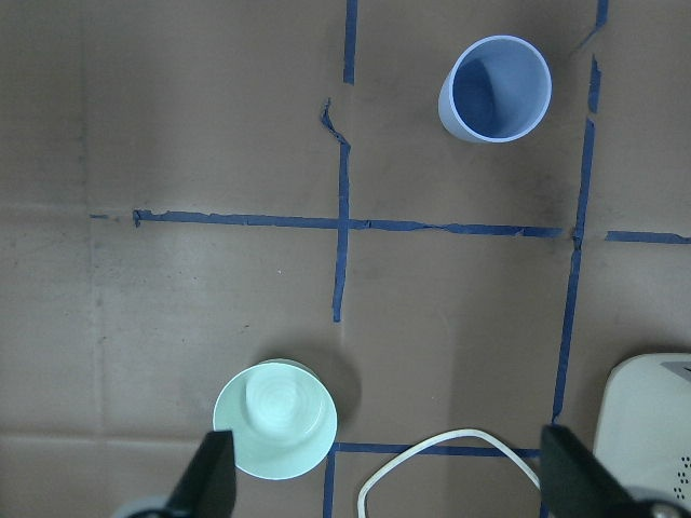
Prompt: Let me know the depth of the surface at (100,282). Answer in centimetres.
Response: 50.1 centimeters

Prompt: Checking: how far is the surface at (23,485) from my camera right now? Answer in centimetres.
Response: 53.4 centimeters

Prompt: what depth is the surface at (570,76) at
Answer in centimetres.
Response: 47.7 centimeters

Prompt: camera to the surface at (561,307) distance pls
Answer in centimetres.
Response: 51.1 centimeters

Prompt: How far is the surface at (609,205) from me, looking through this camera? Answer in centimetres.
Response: 49.6 centimeters

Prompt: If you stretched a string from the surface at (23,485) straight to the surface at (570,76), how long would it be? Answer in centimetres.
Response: 70.6 centimeters

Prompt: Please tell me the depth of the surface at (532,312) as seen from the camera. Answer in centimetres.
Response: 51.1 centimeters

